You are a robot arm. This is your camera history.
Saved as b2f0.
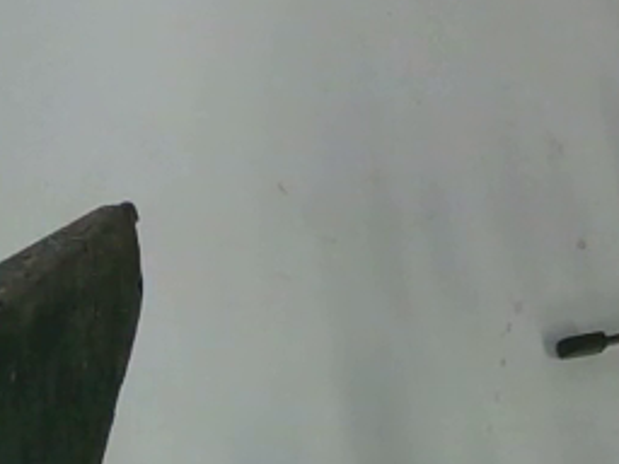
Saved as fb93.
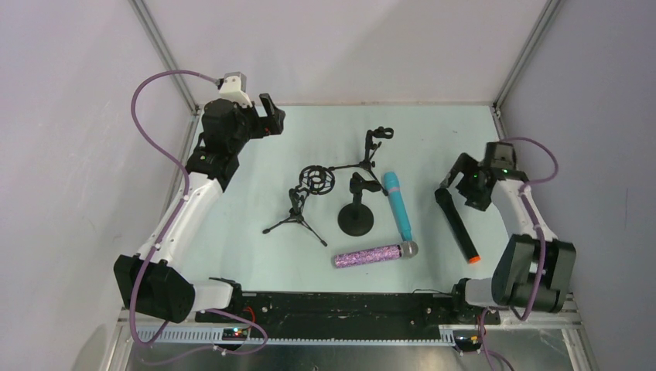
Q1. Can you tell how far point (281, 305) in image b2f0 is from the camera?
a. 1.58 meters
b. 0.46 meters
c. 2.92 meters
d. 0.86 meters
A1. b

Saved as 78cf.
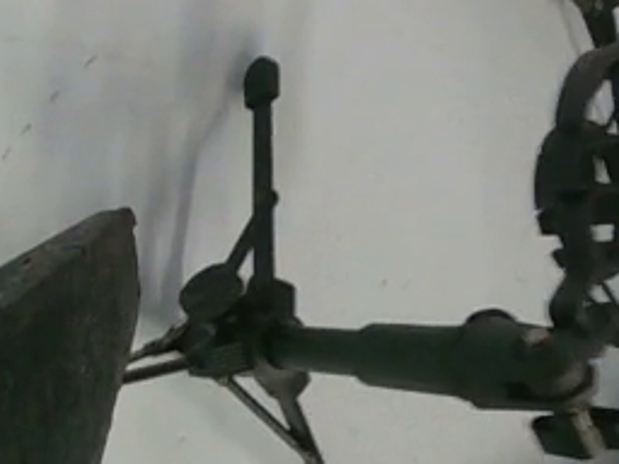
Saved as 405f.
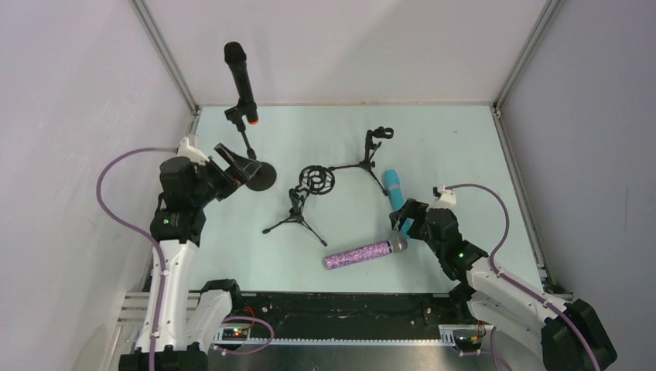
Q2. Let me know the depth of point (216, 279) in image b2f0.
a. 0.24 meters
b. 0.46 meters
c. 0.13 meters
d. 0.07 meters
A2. b

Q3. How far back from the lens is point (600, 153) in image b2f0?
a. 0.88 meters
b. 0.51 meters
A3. b

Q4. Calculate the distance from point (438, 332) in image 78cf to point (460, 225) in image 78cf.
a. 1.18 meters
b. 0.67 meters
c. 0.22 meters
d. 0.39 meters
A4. c

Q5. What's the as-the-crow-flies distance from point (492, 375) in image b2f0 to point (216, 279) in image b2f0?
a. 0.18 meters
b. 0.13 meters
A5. b

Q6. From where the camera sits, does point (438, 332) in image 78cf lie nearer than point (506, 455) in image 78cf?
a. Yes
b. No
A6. a

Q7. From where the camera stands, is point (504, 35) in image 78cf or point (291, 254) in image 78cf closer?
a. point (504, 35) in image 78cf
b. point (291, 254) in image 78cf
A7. b

